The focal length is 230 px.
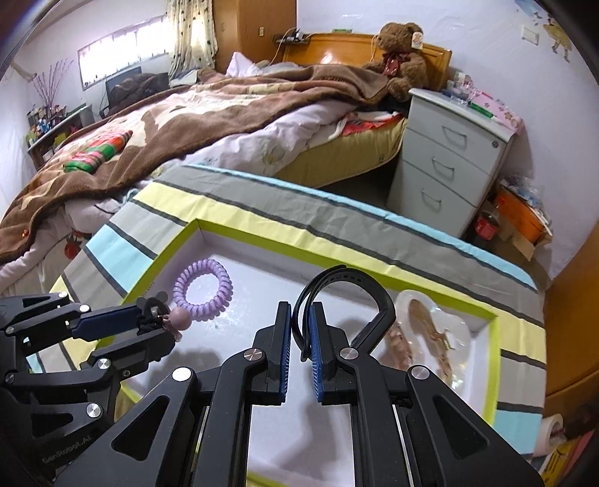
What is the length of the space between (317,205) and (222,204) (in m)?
0.110

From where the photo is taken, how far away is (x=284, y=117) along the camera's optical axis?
55.5 cm

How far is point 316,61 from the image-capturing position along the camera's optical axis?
4.292 feet

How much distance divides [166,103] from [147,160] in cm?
68.6

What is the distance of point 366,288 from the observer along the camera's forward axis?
0.135 meters

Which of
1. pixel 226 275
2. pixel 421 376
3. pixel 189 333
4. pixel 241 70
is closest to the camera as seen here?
pixel 421 376

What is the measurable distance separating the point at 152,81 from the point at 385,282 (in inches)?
99.90

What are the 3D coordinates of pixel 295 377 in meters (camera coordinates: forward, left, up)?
(0.138, 0.002, -0.084)

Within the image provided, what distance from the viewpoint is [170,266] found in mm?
176

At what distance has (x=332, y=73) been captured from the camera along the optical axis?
763 mm

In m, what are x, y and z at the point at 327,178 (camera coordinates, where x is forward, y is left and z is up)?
(0.734, -0.098, 0.242)

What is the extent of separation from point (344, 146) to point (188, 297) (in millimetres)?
686

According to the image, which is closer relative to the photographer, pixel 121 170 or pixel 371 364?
pixel 371 364

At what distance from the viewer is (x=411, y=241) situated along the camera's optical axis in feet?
0.719

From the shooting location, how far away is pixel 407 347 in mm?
122

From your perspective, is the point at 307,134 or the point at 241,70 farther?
the point at 241,70

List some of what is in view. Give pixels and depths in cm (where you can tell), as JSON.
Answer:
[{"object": "pink ball", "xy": [179, 318], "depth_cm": 11.9}, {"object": "black strap band", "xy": [375, 295]}, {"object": "tape roll", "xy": [550, 433]}, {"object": "brown blanket", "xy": [187, 112], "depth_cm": 65.1}, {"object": "purple coil hair tie", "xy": [204, 290]}]

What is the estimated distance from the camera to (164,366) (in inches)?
5.34
